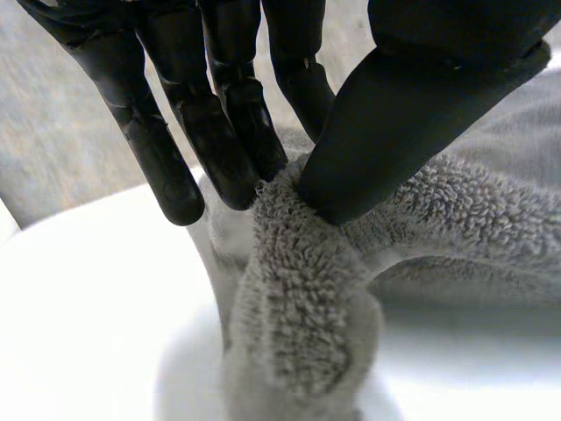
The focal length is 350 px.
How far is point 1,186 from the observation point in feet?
1.82

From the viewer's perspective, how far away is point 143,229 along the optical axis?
41.2cm

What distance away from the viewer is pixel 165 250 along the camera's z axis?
34.6cm

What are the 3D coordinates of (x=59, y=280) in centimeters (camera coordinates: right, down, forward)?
(-22.9, 6.9, 35.2)

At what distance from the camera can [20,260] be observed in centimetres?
42.8

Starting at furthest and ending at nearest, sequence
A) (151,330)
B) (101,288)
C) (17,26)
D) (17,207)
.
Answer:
(17,207) → (17,26) → (101,288) → (151,330)

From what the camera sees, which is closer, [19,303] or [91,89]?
[19,303]

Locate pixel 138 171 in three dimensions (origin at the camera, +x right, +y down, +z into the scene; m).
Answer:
(-0.249, -0.073, 0.599)

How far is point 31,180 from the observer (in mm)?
562

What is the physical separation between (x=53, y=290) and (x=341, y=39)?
58.1cm

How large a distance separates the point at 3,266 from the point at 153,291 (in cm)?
28.2

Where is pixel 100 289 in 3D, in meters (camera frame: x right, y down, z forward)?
(-0.164, 0.070, 0.311)

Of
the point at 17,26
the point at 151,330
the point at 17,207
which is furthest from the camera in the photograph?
the point at 17,207

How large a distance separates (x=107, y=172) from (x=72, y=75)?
0.514 feet

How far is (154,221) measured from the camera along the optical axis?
1.397 ft

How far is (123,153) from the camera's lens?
1.914ft

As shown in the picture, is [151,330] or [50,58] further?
[50,58]

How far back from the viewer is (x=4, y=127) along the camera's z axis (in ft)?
1.74

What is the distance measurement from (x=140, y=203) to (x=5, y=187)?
24.8 cm

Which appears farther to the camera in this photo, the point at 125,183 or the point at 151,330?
the point at 125,183

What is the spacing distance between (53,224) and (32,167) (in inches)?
4.32

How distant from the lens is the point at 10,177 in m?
0.55

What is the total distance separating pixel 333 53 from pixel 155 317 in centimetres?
54.7
